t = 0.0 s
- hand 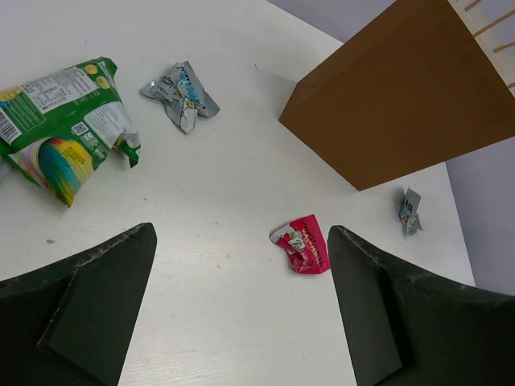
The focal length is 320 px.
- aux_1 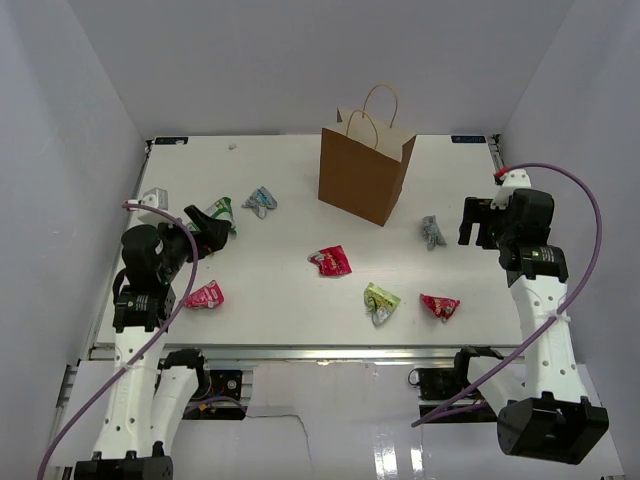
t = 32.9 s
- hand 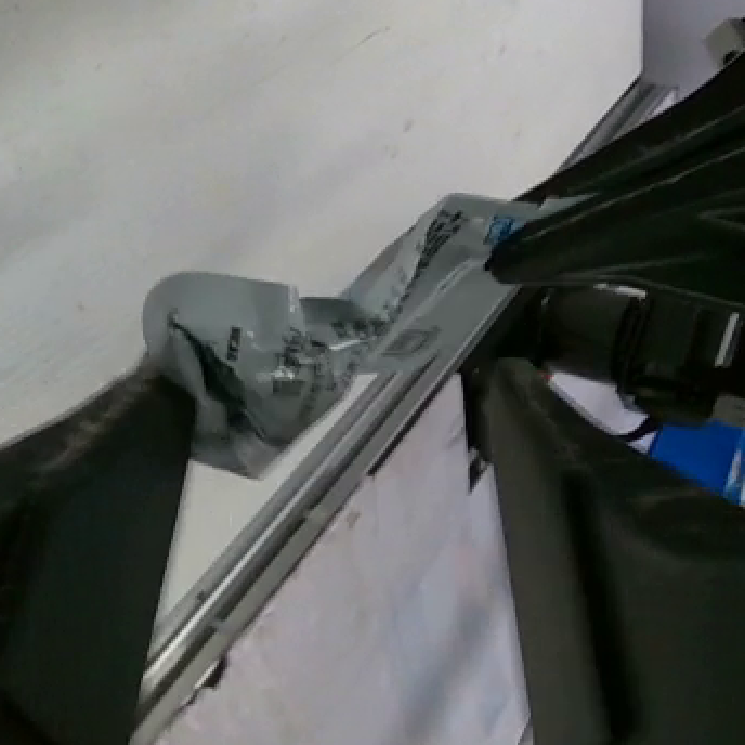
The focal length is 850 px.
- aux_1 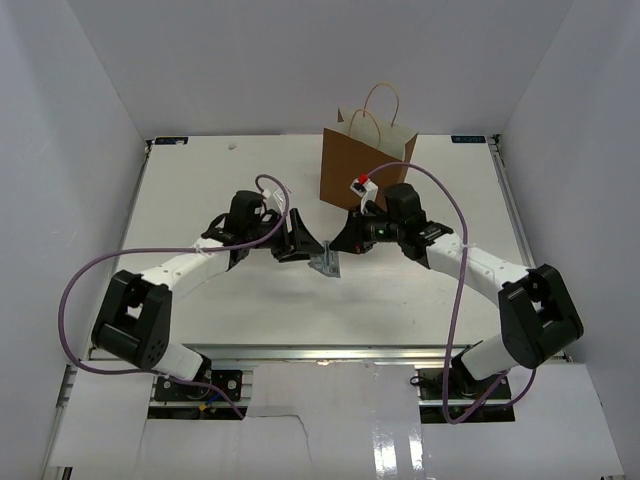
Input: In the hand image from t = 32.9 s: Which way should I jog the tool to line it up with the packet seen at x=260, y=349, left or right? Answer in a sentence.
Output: To reach the packet seen at x=260, y=349, the hand has to go left.
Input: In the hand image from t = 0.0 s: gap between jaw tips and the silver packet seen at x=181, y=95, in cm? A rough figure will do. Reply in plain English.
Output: Distance from the fingertips to the silver packet seen at x=181, y=95: 33 centimeters.
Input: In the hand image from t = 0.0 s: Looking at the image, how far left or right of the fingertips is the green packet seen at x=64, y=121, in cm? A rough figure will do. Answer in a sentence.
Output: Taken left-right from the claw, the green packet seen at x=64, y=121 is located 18 centimeters left.
